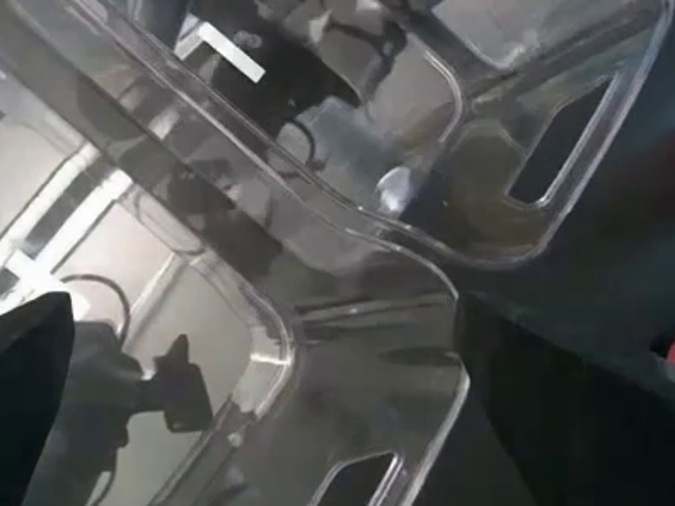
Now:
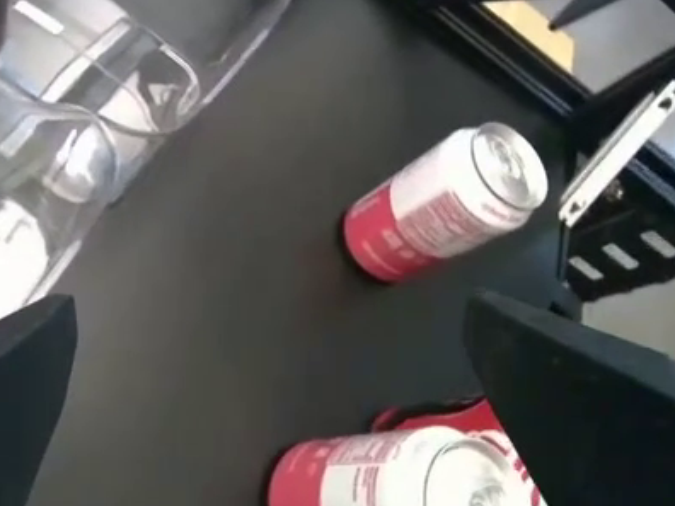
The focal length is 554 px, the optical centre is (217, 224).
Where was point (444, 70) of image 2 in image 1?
out of view
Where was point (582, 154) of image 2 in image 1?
out of view
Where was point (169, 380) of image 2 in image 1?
[564, 244]
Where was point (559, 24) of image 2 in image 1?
out of view
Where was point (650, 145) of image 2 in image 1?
out of view
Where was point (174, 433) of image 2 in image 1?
[569, 294]
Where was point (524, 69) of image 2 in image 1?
out of view
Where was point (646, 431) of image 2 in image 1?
on the gripper
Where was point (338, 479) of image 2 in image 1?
out of view
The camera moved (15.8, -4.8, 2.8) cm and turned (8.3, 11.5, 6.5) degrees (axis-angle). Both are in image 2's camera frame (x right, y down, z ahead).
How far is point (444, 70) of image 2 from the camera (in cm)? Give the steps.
Match in image 1: out of view, so can't triangulate
Depth by eye ≈ 52.1 cm
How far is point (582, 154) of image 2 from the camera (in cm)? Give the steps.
Match in image 1: out of view, so can't triangulate
Depth by eye ≈ 55.3 cm
